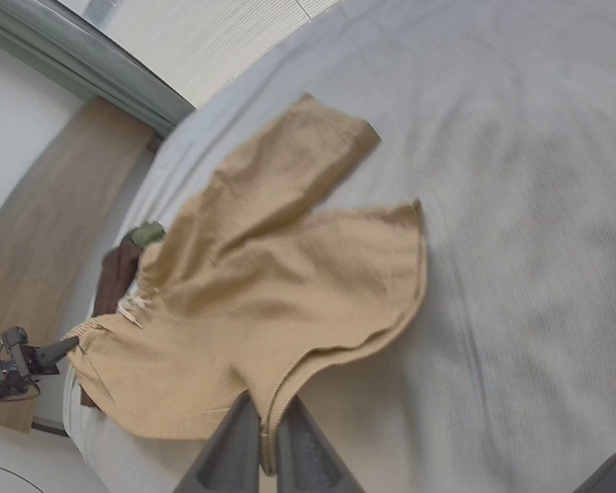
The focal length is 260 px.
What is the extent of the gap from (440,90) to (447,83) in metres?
0.014

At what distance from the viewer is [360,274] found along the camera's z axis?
0.193 meters

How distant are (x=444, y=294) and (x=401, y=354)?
0.171ft

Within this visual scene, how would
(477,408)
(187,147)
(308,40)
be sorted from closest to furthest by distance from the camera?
(477,408)
(308,40)
(187,147)

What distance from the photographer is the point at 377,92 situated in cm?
32.4

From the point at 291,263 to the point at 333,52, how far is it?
496 millimetres

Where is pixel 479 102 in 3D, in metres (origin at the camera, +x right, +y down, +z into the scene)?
(0.177, -0.143, 0.218)

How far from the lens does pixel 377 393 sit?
16.6 cm

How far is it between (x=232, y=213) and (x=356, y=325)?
258 millimetres

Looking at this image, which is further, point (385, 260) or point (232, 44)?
point (232, 44)

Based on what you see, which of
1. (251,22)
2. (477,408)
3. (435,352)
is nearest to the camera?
(477,408)

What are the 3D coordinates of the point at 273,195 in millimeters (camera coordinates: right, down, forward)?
(-41, -62, 311)

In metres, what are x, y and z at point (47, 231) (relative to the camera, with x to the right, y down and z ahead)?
(-0.955, -0.065, 0.651)

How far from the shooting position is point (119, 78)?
892 mm

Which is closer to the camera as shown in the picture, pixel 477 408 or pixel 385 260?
pixel 477 408

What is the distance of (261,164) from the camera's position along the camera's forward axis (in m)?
0.385

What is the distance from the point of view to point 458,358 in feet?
0.487

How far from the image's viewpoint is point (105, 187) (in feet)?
2.962

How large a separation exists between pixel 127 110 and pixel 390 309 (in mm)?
1531

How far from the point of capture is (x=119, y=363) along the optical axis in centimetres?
24.8

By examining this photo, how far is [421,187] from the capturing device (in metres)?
0.222

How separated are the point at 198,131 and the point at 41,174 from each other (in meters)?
0.691

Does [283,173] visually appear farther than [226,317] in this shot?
Yes
